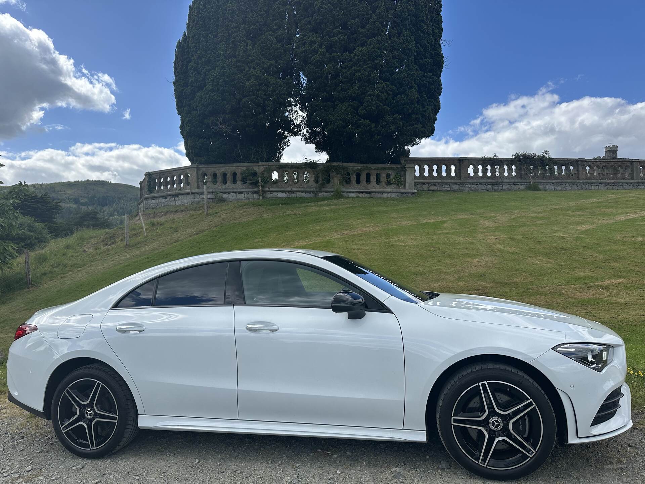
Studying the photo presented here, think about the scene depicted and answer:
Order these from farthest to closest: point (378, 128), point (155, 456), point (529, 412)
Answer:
point (378, 128) → point (155, 456) → point (529, 412)

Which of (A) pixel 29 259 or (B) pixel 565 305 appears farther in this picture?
(A) pixel 29 259

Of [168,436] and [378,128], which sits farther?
[378,128]

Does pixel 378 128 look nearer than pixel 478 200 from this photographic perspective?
No

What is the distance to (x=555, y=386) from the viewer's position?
271cm

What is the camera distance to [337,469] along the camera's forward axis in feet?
9.65

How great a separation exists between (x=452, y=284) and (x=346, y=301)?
259 inches

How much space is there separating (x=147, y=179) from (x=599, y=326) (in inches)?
963

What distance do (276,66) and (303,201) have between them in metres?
8.15

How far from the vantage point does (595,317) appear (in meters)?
6.79

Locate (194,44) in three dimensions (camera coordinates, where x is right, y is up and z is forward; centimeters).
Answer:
(-721, 1110, 2330)

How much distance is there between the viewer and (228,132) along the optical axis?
75.6 feet

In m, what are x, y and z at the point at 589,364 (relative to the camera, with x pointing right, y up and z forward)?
(1.76, -0.81, 2.73)

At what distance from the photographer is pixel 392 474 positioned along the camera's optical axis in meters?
2.86

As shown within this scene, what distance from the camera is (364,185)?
2070 cm

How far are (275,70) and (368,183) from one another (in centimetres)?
796

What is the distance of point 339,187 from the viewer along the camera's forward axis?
66.3 ft

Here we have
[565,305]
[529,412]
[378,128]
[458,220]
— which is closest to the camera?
[529,412]

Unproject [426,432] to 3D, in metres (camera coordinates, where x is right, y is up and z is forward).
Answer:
(0.72, -1.32, 2.87)

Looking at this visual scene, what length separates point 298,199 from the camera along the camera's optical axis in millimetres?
19594

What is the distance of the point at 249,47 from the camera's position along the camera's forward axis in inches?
867

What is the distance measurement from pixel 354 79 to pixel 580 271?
50.9 ft

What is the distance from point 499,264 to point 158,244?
39.5 feet
